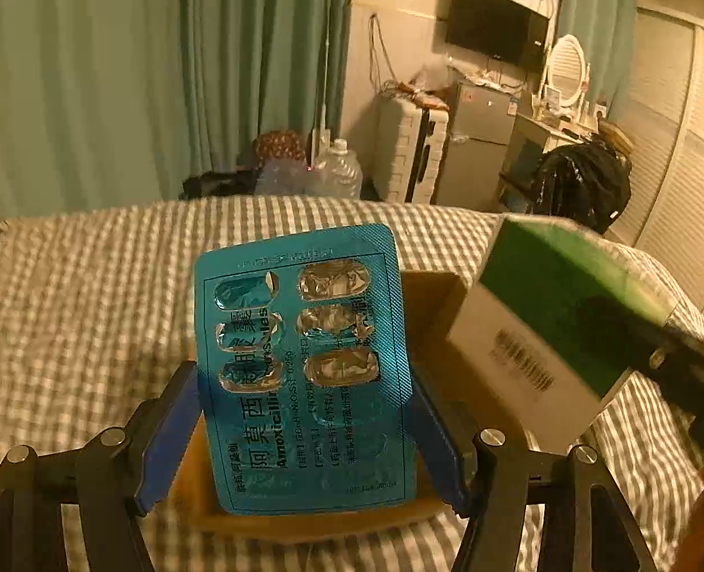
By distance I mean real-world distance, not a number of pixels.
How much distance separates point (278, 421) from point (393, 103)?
1.870m

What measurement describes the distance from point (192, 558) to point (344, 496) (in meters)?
0.198

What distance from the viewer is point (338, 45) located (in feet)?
5.439

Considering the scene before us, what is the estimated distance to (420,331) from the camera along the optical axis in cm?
33.8

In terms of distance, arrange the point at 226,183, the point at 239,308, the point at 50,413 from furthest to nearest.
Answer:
the point at 226,183, the point at 50,413, the point at 239,308

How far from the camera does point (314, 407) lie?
0.100 meters

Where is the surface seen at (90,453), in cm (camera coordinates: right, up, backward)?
(-5.7, -3.9, -5.6)

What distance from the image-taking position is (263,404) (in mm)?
101

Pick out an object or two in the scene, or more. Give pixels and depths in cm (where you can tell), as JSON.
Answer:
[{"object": "bed stand green curtains", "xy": [145, 48], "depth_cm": 95.8}, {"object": "open cardboard box", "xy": [433, 298], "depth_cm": 31.7}, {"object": "white suitcase", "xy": [405, 149], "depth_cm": 167.9}, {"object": "small fridge", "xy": [480, 138], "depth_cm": 172.1}, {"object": "medicine box", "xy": [554, 322]}, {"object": "grey checked bedsheet", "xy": [30, 343], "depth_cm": 26.2}]

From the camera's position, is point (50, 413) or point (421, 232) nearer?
point (50, 413)

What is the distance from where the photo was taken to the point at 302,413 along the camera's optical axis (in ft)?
0.329

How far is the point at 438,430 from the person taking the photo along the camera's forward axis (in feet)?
0.265

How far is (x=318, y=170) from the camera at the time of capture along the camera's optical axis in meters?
1.497

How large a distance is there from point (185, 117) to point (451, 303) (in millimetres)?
1991

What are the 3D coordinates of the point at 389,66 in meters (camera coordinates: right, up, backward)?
(0.260, 1.272, -1.754)

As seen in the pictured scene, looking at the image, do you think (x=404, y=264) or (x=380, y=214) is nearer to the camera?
(x=404, y=264)

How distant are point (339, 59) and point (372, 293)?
2066mm

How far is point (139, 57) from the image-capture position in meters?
0.922
